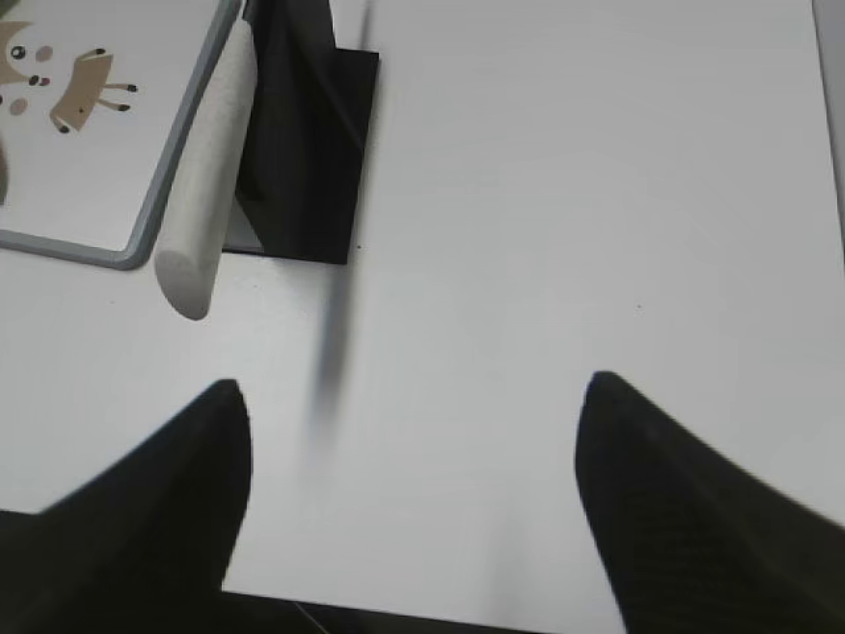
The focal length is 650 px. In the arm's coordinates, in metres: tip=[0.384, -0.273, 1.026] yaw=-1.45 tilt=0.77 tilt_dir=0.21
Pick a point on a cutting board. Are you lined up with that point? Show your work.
Cutting board: at (103, 78)
Where the gripper would land if lowered straight down: (450, 492)
Offset right in the picture ~ -0.219 m
Offset up in the picture ~ 0.263 m
Picture right, in the arm's axes = (cos(yaw), sin(yaw)) = (cos(-1.45), sin(-1.45)) = (0.121, -0.993)
Picture up, in the arm's axes = (-sin(yaw), cos(yaw)) = (0.993, 0.121)
Move = offset right * picture right + offset up * picture up = -0.219 * (0.121, -0.993) + 0.263 * (0.993, 0.121) = (0.235, 0.249) m
New position = tip + move = (0.384, -0.273) + (0.235, 0.249) = (0.619, -0.024) m
Distance to move = sqrt(0.235**2 + 0.249**2) = 0.342 m
Lined up (within 0.02 m)? 0.342 >= 0.02, so no
